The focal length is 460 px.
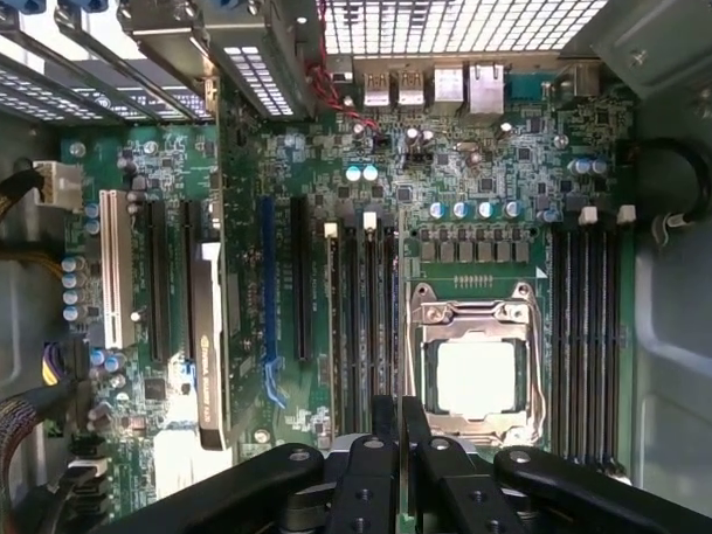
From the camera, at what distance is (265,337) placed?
251 mm

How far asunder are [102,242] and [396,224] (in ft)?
0.522

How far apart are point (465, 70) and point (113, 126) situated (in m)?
0.195

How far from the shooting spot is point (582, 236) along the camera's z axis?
0.828ft

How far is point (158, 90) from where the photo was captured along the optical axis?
208 millimetres

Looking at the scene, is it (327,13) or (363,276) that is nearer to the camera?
(327,13)

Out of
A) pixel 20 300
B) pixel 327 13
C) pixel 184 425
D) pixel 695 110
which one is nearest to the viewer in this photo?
pixel 327 13

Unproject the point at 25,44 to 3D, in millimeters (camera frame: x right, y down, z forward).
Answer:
(-116, -78, 162)

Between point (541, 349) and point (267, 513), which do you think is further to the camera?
point (541, 349)

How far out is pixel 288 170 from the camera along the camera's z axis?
0.258 metres

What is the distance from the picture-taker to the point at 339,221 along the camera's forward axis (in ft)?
0.812

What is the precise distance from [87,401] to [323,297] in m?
0.147

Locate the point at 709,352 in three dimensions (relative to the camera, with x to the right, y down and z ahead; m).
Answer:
(0.159, 0.038, 0.203)

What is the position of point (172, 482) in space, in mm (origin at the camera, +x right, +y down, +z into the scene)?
(-104, 122, 260)

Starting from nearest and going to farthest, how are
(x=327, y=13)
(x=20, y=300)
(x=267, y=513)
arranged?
1. (x=267, y=513)
2. (x=327, y=13)
3. (x=20, y=300)

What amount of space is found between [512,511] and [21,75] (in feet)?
0.745

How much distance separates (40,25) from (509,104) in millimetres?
214

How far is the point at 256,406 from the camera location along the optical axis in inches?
9.19

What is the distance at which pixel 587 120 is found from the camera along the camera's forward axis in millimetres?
253

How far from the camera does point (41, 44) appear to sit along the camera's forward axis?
0.162 meters

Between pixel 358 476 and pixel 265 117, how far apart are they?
205 mm

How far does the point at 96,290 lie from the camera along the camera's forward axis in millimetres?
261

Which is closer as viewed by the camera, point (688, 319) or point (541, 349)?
point (688, 319)
